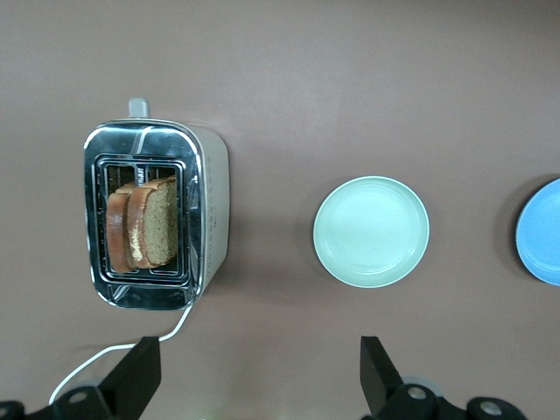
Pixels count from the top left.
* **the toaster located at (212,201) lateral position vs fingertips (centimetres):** left by 8.6
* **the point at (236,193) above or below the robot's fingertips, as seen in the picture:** above
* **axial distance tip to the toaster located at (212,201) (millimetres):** 303
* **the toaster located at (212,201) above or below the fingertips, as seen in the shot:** above
